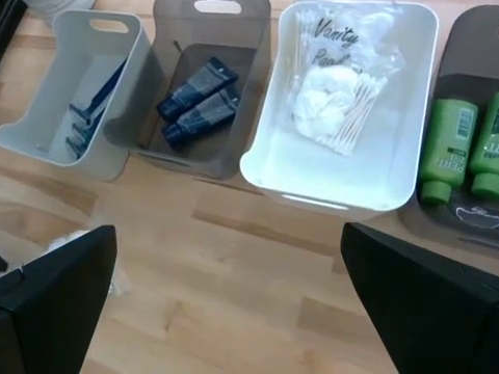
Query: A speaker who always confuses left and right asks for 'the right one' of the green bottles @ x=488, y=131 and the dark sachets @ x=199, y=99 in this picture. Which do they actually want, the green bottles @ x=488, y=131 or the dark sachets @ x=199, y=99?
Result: The dark sachets.
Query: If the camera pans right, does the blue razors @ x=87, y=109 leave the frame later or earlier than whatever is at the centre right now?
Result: Earlier.
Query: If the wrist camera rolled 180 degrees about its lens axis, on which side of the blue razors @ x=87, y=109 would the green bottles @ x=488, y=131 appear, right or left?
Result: Left.
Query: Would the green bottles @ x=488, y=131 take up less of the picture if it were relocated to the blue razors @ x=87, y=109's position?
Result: Yes.
